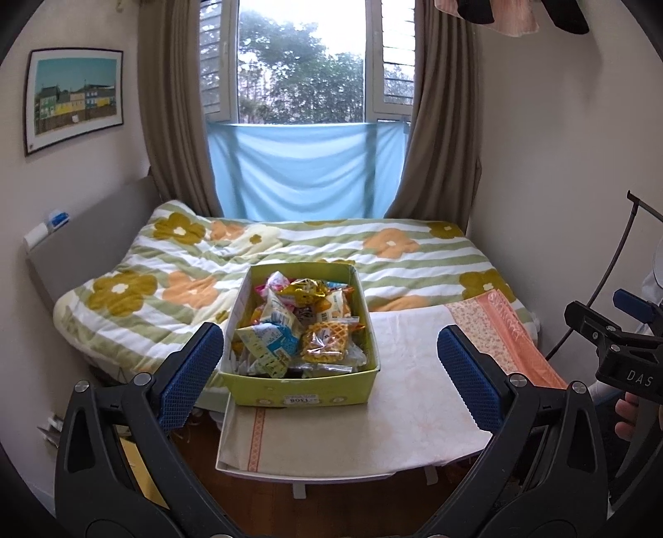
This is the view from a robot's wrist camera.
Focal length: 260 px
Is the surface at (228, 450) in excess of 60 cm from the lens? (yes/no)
no
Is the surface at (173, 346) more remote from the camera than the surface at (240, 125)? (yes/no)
no
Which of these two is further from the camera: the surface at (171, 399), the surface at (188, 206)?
the surface at (188, 206)
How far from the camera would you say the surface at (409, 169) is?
144.1 cm
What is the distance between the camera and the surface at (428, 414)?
38.5 cm
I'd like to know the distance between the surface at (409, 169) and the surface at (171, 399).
157.5 cm
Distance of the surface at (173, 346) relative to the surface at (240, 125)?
138.7 cm
